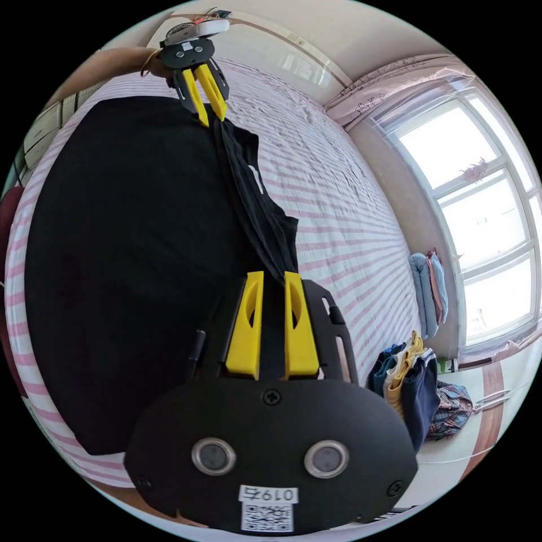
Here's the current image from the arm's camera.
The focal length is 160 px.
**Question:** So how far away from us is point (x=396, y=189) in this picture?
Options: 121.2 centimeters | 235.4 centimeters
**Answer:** 121.2 centimeters

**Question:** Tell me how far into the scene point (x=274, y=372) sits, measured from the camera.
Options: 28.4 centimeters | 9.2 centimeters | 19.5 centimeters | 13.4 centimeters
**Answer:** 19.5 centimeters

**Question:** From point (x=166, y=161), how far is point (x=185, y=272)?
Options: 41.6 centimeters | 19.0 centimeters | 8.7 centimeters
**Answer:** 19.0 centimeters

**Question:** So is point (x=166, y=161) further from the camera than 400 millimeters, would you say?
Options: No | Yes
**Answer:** No

